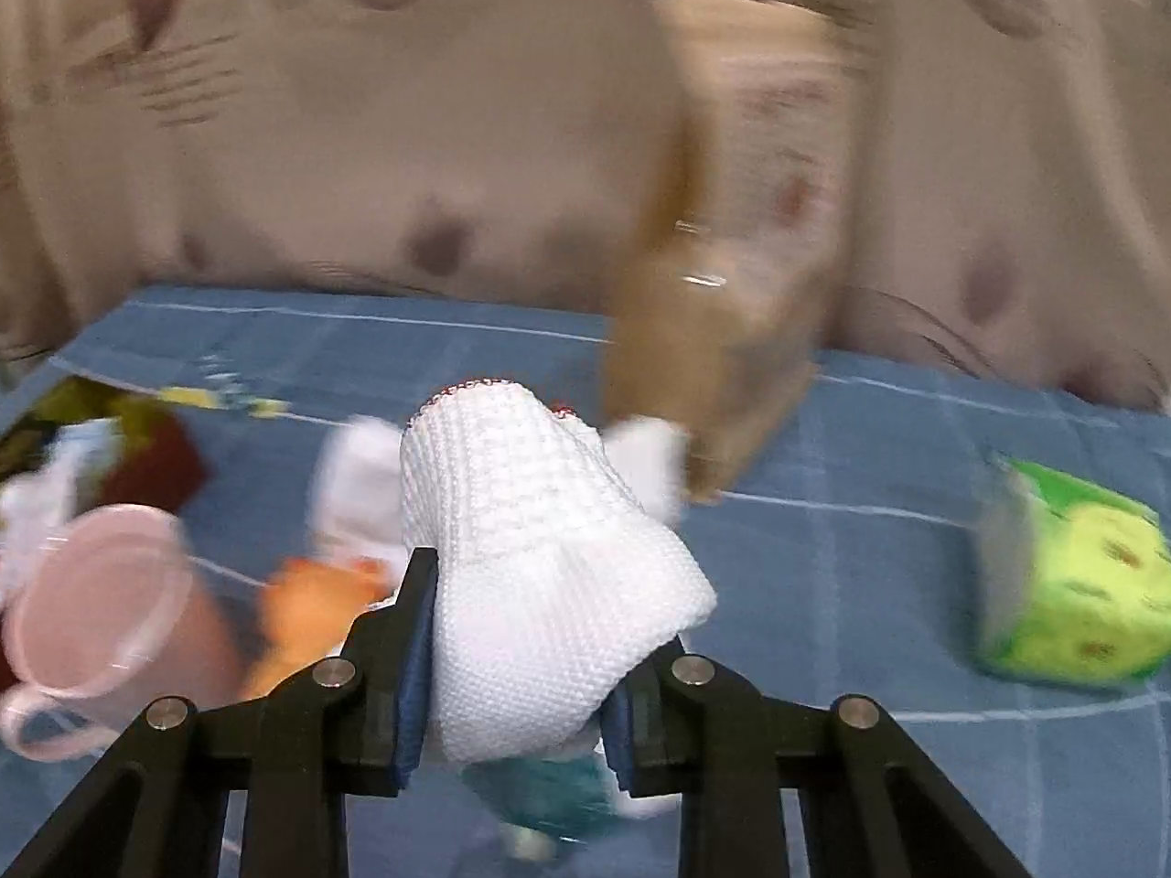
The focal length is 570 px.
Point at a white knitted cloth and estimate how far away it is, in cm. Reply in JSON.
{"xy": [543, 559], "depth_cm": 10.0}
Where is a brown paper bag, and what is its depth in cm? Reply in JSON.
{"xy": [726, 348], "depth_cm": 22.6}
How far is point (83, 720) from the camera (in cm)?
19.4
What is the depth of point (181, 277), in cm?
55.5
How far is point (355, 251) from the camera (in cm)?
47.4
